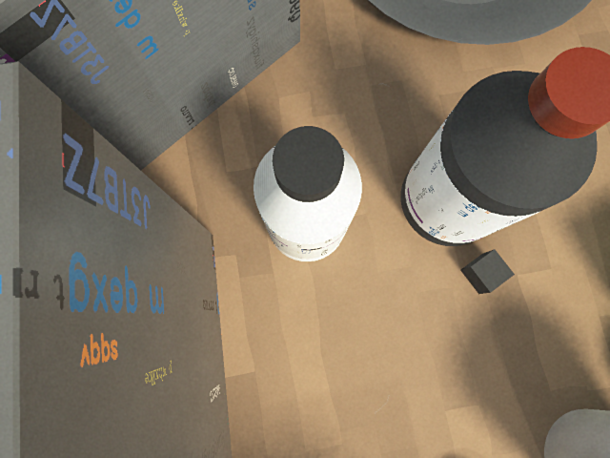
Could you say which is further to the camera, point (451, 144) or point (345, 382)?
point (345, 382)

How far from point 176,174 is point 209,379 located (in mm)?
146

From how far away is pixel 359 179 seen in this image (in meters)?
0.225

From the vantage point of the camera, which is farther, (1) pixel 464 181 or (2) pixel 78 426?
(1) pixel 464 181

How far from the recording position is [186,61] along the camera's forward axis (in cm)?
26.0

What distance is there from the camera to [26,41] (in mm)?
178

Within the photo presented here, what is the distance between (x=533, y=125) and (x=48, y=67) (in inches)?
8.00

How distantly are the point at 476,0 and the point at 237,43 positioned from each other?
190 millimetres

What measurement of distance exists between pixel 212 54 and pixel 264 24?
42 mm

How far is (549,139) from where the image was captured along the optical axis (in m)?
0.177

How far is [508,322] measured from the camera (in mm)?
300

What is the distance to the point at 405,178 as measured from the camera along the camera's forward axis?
0.311 metres

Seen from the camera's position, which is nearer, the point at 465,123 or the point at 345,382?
the point at 465,123

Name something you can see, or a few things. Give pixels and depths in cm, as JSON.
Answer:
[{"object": "bottle", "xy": [510, 149], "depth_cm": 18.7}]

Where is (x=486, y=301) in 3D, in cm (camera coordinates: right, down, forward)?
(12.2, 4.9, 30.3)

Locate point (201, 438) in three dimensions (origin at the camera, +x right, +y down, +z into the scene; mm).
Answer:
(-49, 100, 216)

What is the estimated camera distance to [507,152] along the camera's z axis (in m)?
0.188

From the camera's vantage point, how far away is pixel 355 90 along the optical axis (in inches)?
13.07
